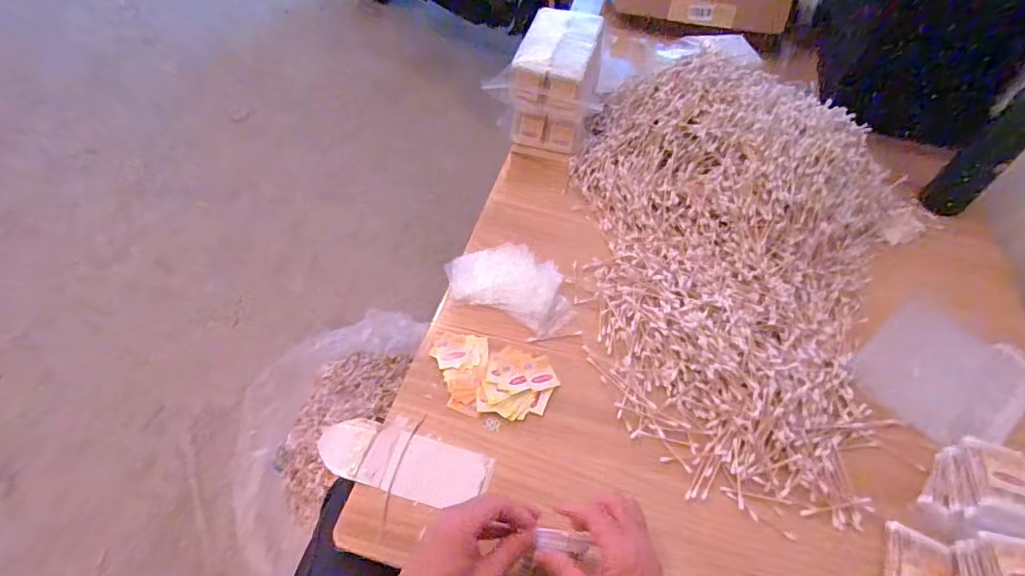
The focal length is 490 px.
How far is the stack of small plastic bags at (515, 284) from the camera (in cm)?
66.9
